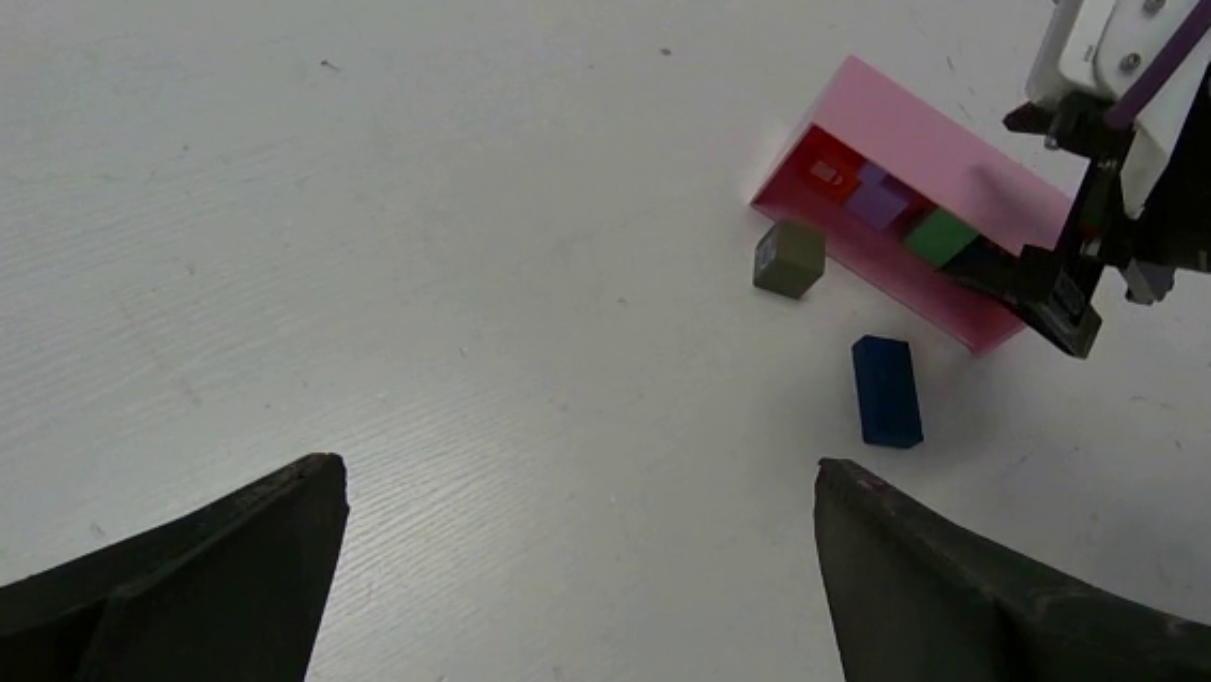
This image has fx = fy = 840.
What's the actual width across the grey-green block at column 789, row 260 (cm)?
4.1 cm
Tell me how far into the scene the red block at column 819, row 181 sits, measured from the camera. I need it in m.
0.489 m
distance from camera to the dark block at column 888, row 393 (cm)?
45.2 cm
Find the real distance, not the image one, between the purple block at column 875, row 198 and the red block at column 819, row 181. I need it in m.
0.033 m
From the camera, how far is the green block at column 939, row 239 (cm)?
48.6 cm
